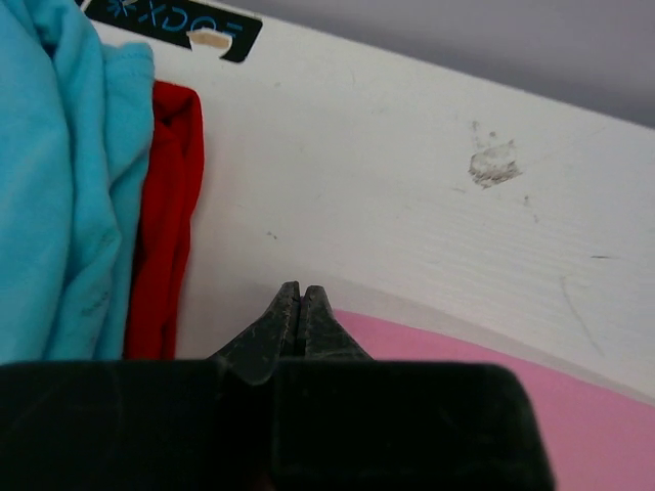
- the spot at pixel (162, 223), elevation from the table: 3.4 cm
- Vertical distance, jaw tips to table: 4.7 cm
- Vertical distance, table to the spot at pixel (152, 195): 3.3 cm
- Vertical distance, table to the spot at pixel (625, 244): 0.0 cm
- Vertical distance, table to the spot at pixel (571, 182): 0.0 cm
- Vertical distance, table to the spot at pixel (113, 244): 6.0 cm
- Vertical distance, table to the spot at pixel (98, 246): 6.2 cm
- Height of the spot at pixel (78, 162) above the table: 7.1 cm
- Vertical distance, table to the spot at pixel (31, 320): 8.1 cm
